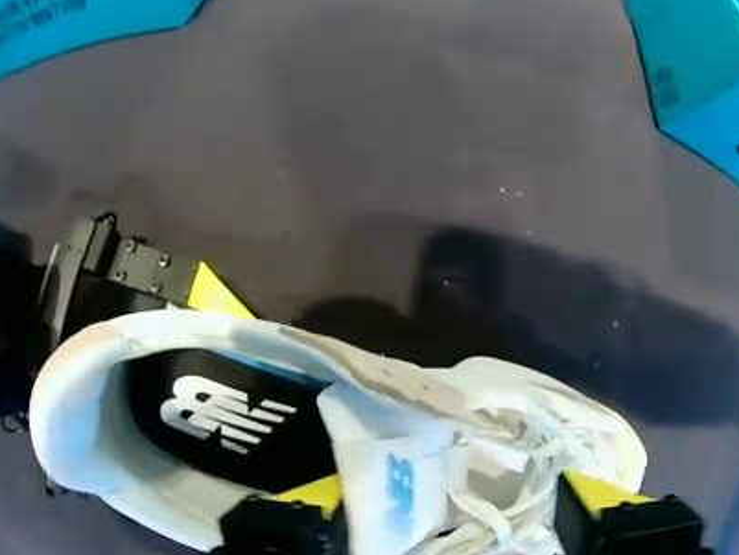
Input: Estimate the camera's range to the black insole located at [218, 412]. Give it in metres. Answer in JSON.
Output: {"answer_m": 0.152}
Input: How far is the tongue located at [389, 476] from where the picture was taken in metres? Answer in JSON.
Output: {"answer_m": 0.096}
Input: I want the depth gap: how far behind pixel [504, 332] is pixel [638, 28] in metres? Answer in JSON.
Output: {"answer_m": 0.076}
Input: Depth of pixel [612, 91] minus depth of pixel [153, 238] in metres? Answer in JSON.
Output: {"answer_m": 0.068}
Input: Pixel [163, 330] or pixel [736, 511], which one's closer? Answer in JSON.
Output: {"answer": "pixel [163, 330]"}
